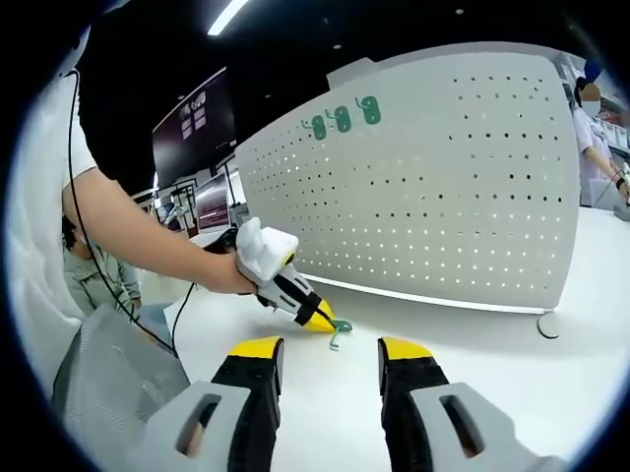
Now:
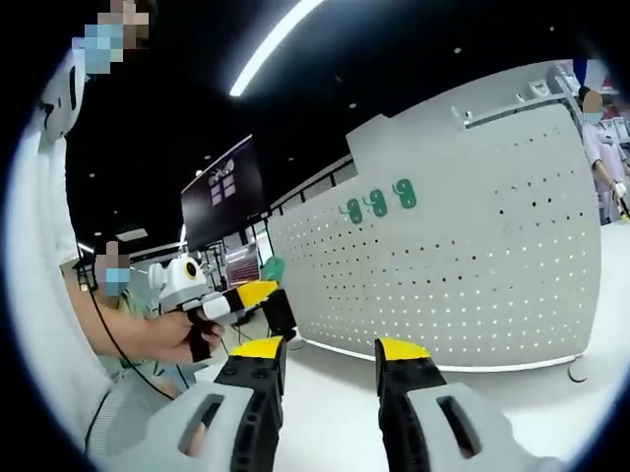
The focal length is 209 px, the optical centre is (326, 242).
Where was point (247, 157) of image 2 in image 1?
[219, 89]
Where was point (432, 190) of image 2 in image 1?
[398, 107]
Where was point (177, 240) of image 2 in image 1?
[150, 186]
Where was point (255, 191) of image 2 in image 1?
[226, 123]
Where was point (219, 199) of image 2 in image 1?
[189, 132]
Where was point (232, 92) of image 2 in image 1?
[211, 32]
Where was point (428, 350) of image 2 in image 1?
[390, 275]
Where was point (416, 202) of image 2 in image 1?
[381, 118]
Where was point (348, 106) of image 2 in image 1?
[333, 47]
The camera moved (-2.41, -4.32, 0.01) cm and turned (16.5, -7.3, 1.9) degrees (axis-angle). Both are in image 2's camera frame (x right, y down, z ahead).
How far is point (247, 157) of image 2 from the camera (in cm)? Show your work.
In image 1: (219, 89)
Lens distortion: too large to triangulate
Depth by eye: about 72.5 cm
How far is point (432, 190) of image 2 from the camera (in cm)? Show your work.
In image 1: (398, 107)
Lens distortion: too large to triangulate
Depth by eye: about 25.7 cm
